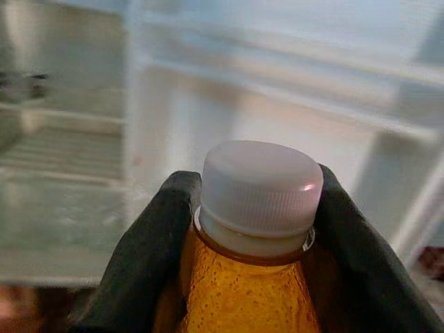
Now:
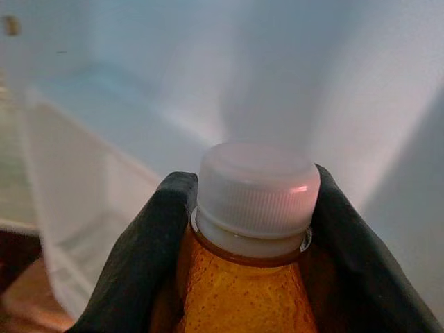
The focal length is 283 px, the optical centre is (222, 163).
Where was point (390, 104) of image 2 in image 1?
hidden
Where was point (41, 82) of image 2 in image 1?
hidden
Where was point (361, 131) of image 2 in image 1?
hidden
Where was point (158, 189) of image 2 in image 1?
on the gripper
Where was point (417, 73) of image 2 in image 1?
[354, 196]
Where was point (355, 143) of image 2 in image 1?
hidden
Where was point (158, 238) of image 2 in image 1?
on the gripper
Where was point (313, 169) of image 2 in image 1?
on the gripper
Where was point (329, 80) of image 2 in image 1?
hidden
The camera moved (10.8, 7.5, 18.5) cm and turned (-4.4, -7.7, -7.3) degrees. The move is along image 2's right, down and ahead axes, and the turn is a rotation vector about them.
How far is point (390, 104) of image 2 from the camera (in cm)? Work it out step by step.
In image 1: hidden, so can't triangulate
Depth by eye: about 13.3 cm
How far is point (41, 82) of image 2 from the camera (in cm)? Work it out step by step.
In image 1: hidden, so can't triangulate
Depth by eye: about 22.6 cm
